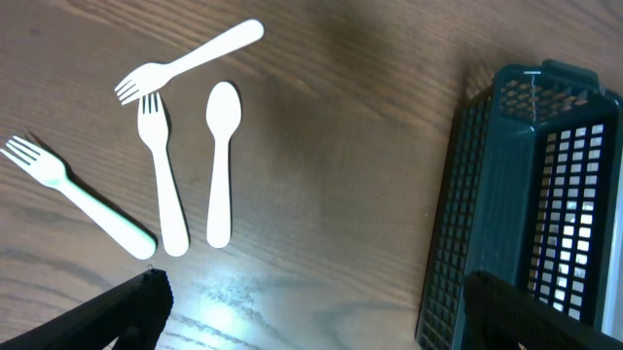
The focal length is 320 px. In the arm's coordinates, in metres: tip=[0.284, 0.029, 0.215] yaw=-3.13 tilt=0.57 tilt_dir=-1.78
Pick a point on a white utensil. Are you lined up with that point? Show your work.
White utensil: pixel (33, 158)
Where the gripper would land: (280, 229)
Offset right in the picture ≈ -0.233 m
Offset up in the picture ≈ 0.065 m
Picture right, in the arm's axes = (cos(yaw), sin(yaw)) = (cos(-3.13), sin(-3.13)) = (-1.000, -0.012)
Picture up, in the arm's axes = (-sin(yaw), cos(yaw)) = (0.012, -1.000)
Move = offset right · picture right + offset up · picture up = -0.233 · (-1.000, -0.012) + 0.065 · (0.012, -1.000) = (0.234, -0.062) m
Target = tip + move = (0.284, 0.029) + (0.234, -0.062) = (0.518, -0.033) m
Length of the move = √(0.234² + (-0.062)²) = 0.242 m
Lined up (within 0.02 m)? 0.242 ≥ 0.02, so no
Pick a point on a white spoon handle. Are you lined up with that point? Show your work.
White spoon handle: pixel (219, 209)
Where the gripper would land: (280, 229)
Offset right in the picture ≈ -0.061 m
Offset up in the picture ≈ 0.020 m
Picture right, in the arm's axes = (cos(yaw), sin(yaw)) = (cos(-3.13), sin(-3.13)) = (-1.000, -0.012)
Picture up, in the arm's axes = (-sin(yaw), cos(yaw)) = (0.012, -1.000)
Move = offset right · picture right + offset up · picture up = -0.061 · (-1.000, -0.012) + 0.020 · (0.012, -1.000) = (0.061, -0.019) m
Target = tip + move = (0.284, 0.029) + (0.061, -0.019) = (0.345, 0.010) m
Length of the move = √(0.061² + (-0.019)²) = 0.064 m
Lined up (within 0.02 m)? 0.064 ≥ 0.02, so no
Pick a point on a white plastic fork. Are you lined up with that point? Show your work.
White plastic fork: pixel (152, 117)
Where the gripper would land: (280, 229)
Offset right in the picture ≈ -0.128 m
Offset up in the picture ≈ 0.108 m
Picture right, in the arm's axes = (cos(yaw), sin(yaw)) = (cos(-3.13), sin(-3.13)) = (-1.000, -0.012)
Picture up, in the arm's axes = (-sin(yaw), cos(yaw)) = (0.012, -1.000)
Move = offset right · picture right + offset up · picture up = -0.128 · (-1.000, -0.012) + 0.108 · (0.012, -1.000) = (0.129, -0.106) m
Target = tip + move = (0.284, 0.029) + (0.129, -0.106) = (0.413, -0.077) m
Length of the move = √(0.129² + (-0.106)²) = 0.167 m
Lined up (within 0.02 m)? 0.167 ≥ 0.02, so no
